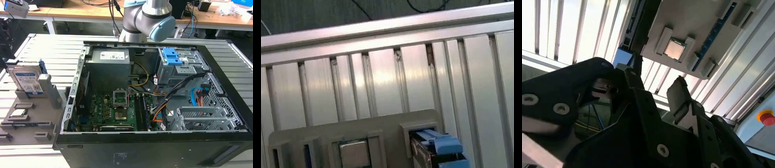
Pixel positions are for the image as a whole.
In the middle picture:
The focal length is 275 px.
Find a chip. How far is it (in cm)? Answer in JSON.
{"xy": [355, 155], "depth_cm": 31.8}
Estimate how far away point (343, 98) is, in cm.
33.8
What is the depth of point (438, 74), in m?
0.340
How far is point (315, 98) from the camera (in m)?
0.337
